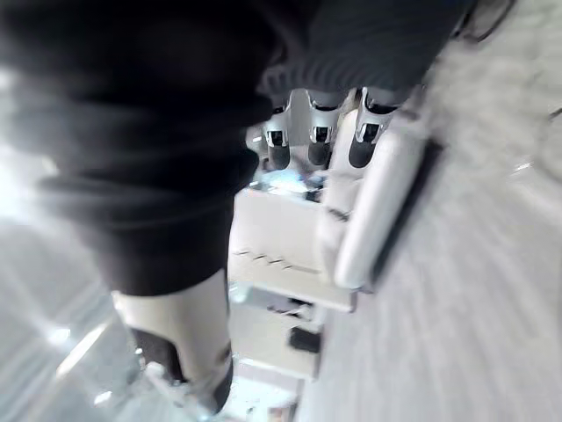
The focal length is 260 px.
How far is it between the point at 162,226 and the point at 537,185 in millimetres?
188

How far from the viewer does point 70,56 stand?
0.041 m

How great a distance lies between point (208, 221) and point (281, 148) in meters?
0.119

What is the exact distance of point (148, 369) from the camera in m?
0.090

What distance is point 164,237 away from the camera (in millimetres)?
66

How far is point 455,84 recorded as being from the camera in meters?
0.282

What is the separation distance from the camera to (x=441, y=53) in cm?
35.2

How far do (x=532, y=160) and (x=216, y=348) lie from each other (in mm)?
194

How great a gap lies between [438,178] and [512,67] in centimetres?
10.4

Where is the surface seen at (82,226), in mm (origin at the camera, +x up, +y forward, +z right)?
(-1, 61, -44)

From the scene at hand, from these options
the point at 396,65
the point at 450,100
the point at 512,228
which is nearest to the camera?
the point at 396,65

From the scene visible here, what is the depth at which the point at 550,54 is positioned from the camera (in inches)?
6.11

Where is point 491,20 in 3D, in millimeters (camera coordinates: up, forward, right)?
(181, 236, 196)

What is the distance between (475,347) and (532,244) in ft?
0.223

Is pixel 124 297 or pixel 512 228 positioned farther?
pixel 512 228

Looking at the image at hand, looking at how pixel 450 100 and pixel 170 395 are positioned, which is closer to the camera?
pixel 170 395

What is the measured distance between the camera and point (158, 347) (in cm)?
8.4

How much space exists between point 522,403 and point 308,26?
17.2 cm

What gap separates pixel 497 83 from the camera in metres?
0.206

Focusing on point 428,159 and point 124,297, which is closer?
point 124,297

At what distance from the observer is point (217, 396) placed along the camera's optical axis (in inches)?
4.01

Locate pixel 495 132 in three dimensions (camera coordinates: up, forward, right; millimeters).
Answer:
(65, 194, 161)

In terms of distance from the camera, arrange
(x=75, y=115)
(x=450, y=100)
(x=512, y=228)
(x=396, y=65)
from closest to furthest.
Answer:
(x=75, y=115) → (x=396, y=65) → (x=512, y=228) → (x=450, y=100)
